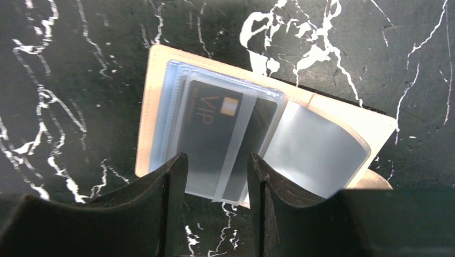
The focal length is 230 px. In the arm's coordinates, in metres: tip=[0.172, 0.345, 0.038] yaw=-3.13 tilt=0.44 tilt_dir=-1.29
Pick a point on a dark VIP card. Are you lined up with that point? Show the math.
Dark VIP card: pixel (266, 106)
Where the gripper would land: (217, 151)
Offset right in the image ≈ 0.029 m
Offset up in the image ≈ 0.033 m
Image right, in the arm's axes = (cos(yaw), sin(yaw)) = (cos(-3.13), sin(-3.13)) = (-1.000, -0.012)
Image up, in the arm's axes = (-sin(yaw), cos(yaw)) = (0.012, -1.000)
Move = offset right × image right + offset up × image up = 0.029 × (-1.000, -0.012) + 0.033 × (0.012, -1.000) = (-0.029, -0.033) m
Target = tip + move = (0.172, 0.345) + (-0.029, -0.033) = (0.143, 0.312) m
Distance to move = √((-0.029)² + (-0.033)²) = 0.044 m
Lined up (within 0.02 m)? 0.044 ≥ 0.02, so no
